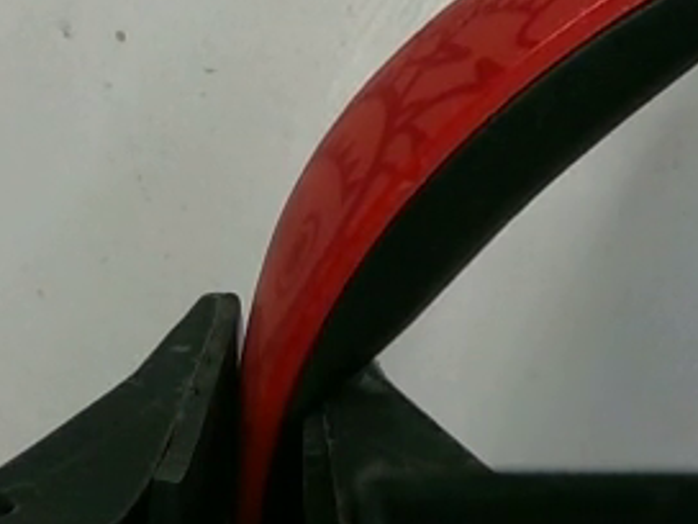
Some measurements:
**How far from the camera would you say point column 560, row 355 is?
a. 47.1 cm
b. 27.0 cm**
a

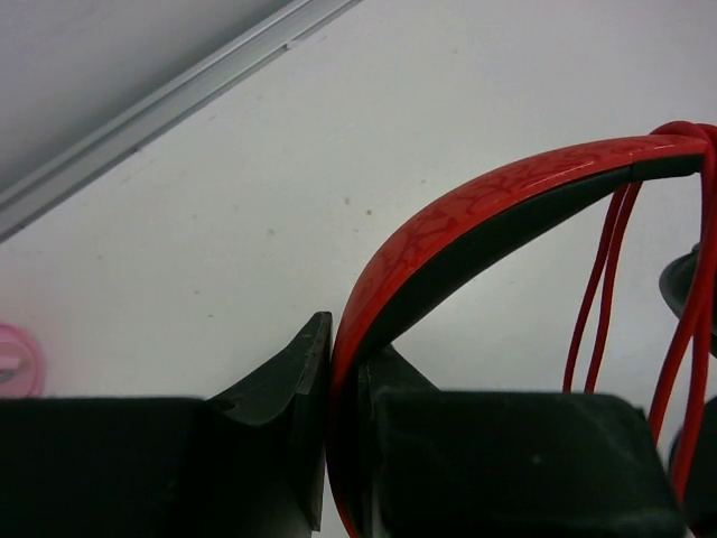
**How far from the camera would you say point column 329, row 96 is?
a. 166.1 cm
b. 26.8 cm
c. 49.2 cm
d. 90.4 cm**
c

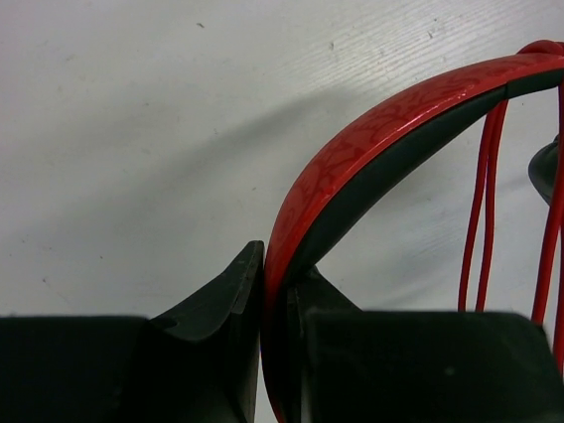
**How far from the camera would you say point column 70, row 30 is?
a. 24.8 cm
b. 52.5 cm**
a

